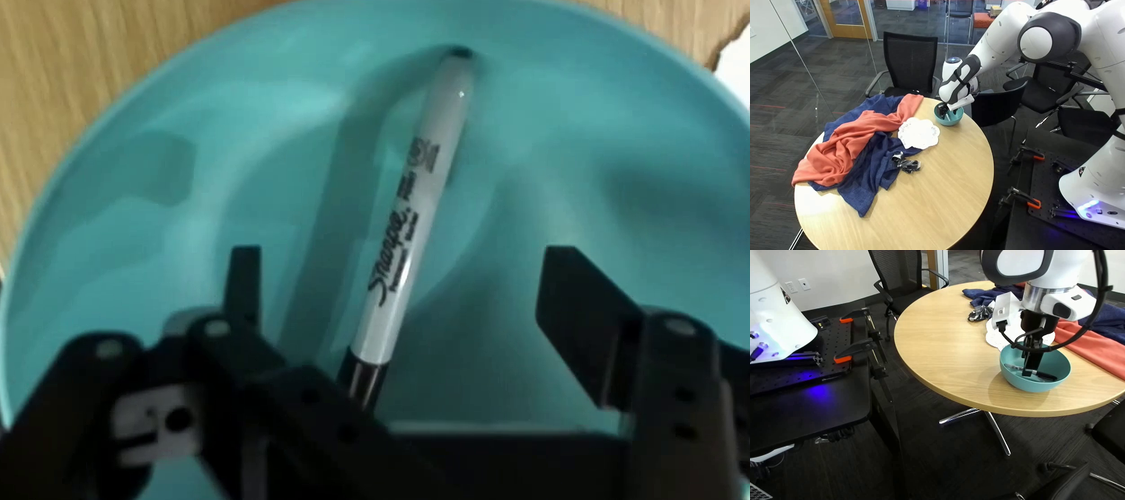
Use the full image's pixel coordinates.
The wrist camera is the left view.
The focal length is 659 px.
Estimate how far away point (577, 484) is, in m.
0.086
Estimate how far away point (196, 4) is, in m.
0.177
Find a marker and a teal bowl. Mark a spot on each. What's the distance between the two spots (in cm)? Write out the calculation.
Marker: pixel (416, 208), depth ~ 17.2 cm
Teal bowl: pixel (631, 150), depth ~ 15.3 cm
Gap in the image plane ~ 4.8 cm
Depth gap = 17.2 - 15.3 = 1.9 cm
Distance = sqrt(gap in the image plane**2 + depth gap**2) = sqrt(4.8**2 + 1.9**2) = 5.2 cm
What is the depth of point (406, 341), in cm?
20.9
